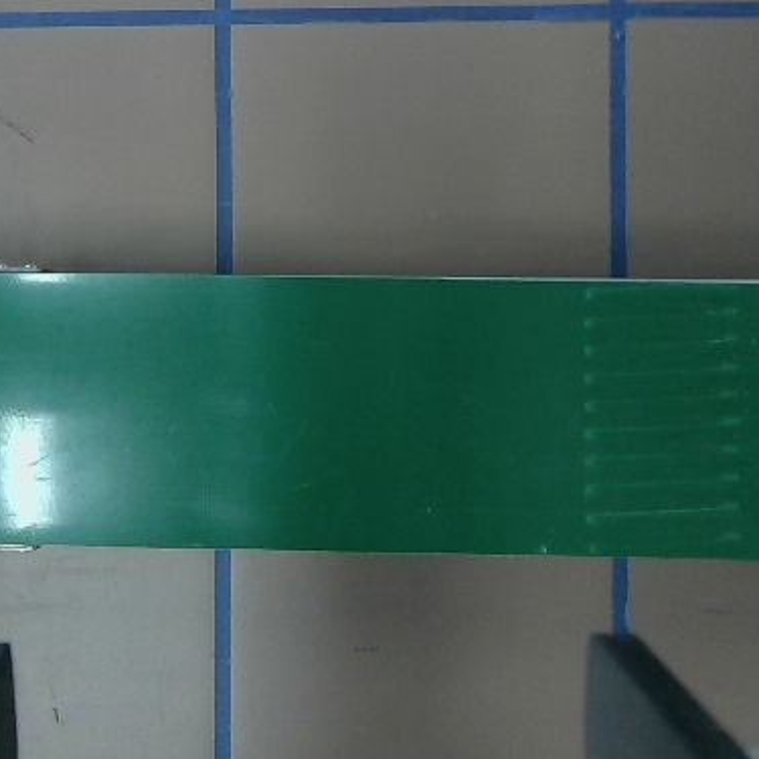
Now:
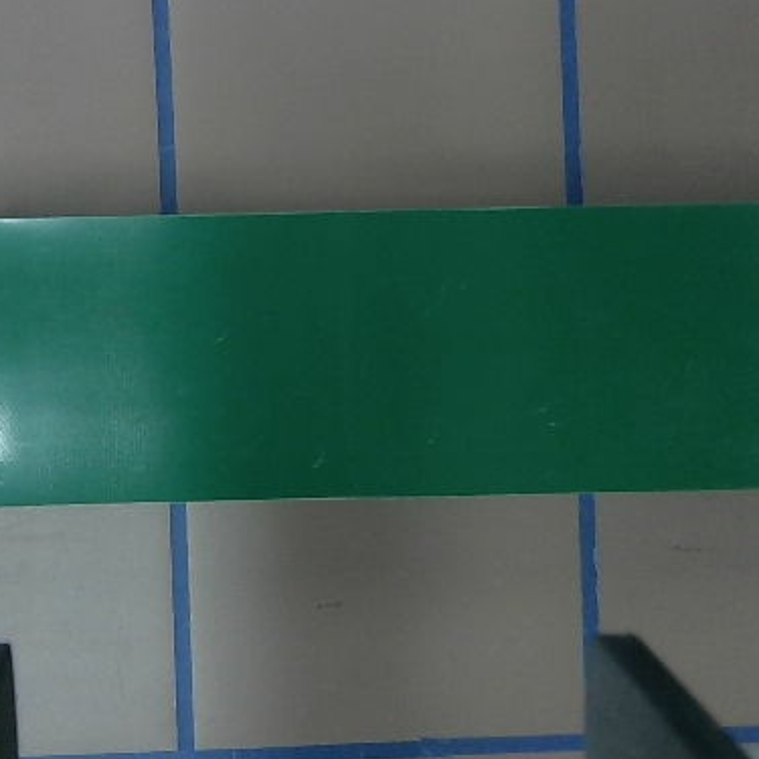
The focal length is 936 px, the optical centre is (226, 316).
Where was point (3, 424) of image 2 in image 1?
[62, 467]
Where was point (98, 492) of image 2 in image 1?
[149, 536]
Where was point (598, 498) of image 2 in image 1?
[631, 562]
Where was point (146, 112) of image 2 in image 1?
[206, 169]
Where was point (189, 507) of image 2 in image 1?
[232, 553]
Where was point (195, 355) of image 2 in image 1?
[246, 409]
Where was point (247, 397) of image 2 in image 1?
[295, 452]
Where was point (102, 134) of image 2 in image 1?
[163, 189]
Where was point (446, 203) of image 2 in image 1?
[492, 265]
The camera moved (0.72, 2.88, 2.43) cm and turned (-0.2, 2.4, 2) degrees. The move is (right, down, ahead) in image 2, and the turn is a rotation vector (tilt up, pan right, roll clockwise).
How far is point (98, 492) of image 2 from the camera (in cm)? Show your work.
Same point in image 1: (149, 536)
Lens distortion: small
Without the rotation = (149, 536) rotated by (0.2, -2.4, -2) degrees = (117, 537)
Shift in y = 537 - 492 = 45 px
Pixels from centre = 537 - 316 = 221 px
Depth = (focal length · move down - pixels from centre · move ahead) / shift = (936 · 2.88 - 221 · 2.43) / 45 = (2695.68 - 537.03) / 45 = 2158.65 / 45 = 48.0 cm
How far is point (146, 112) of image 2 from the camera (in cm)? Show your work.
Same point in image 1: (206, 169)
Lens distortion: small
Without the rotation = (206, 169) rotated by (0.2, -2.4, -2) degrees = (162, 167)
Shift in y = 167 - 112 = 55 px
Pixels from centre = 167 - 316 = -149 px
Depth = (focal length · move down - pixels from centre · move ahead) / shift = (936 · 2.88 - (-149) · 2.43) / 55 = (2695.68 - (-362.07)) / 55 = 3057.75 / 55 = 55.6 cm
